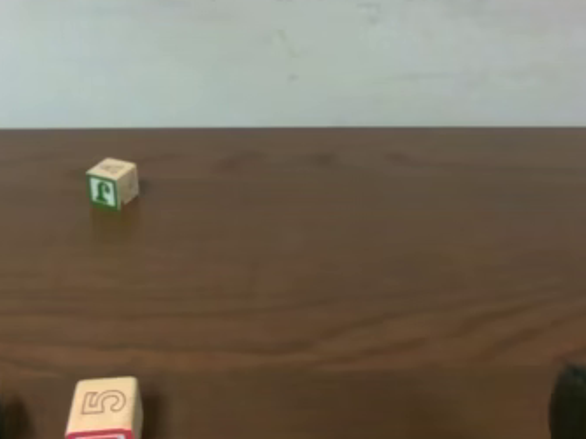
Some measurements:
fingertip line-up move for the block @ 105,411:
7.5 cm to the left / 12.5 cm down
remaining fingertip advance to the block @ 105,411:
12.5 cm
